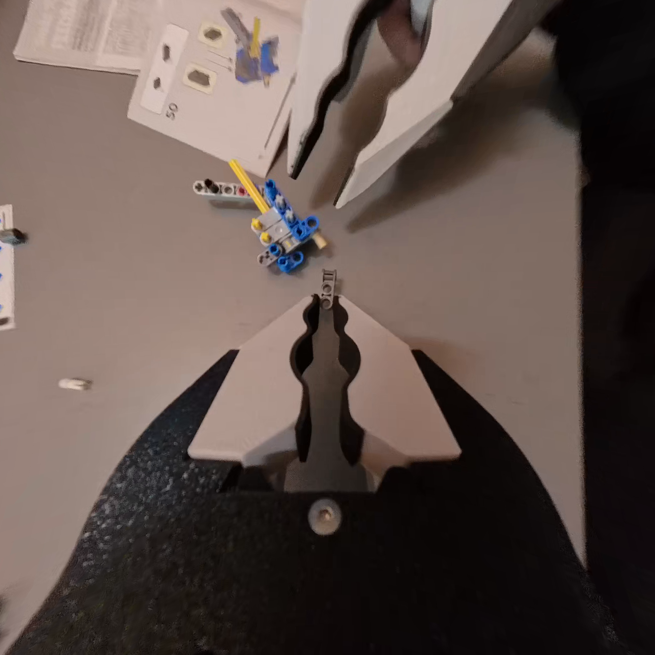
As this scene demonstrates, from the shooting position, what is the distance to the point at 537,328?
169 millimetres

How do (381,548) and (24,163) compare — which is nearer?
(381,548)

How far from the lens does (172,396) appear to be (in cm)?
14.7

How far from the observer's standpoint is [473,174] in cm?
19.1

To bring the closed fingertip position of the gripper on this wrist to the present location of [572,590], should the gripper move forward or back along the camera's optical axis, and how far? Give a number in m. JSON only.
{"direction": "back", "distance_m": 0.108}

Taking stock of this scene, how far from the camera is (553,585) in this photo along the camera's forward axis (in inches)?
1.75

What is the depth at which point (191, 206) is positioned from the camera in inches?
6.84

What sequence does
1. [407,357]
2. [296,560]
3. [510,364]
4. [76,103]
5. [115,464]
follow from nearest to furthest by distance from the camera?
[296,560]
[407,357]
[115,464]
[510,364]
[76,103]

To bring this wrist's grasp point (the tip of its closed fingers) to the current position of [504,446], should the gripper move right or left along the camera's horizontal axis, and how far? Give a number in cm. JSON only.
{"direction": "right", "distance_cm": 4.2}

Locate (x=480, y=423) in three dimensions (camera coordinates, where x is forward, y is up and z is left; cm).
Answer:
(7.2, -2.5, -4.0)

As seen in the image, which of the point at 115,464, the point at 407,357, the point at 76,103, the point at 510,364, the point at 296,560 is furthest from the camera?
the point at 76,103

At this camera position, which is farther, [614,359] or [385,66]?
[385,66]

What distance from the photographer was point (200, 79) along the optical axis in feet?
0.590

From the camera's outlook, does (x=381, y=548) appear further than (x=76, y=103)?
No

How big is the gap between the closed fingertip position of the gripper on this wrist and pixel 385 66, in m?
0.197

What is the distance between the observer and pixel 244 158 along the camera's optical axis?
182 mm

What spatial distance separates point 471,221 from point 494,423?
0.512 ft

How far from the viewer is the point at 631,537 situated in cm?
14.4

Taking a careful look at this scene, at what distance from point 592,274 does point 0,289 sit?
0.363m

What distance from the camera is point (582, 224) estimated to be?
197 mm

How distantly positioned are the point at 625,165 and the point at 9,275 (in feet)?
1.363

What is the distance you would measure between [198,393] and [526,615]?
80mm

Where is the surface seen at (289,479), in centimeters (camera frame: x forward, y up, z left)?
(14.1, -7.8, 1.9)

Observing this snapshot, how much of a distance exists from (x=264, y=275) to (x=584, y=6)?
0.254 meters

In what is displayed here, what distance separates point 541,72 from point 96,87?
331 millimetres

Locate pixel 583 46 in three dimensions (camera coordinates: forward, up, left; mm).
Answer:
(180, 183, -168)

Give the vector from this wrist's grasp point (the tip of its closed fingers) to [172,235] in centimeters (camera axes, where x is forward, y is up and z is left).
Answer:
(1.6, 4.2, 9.5)
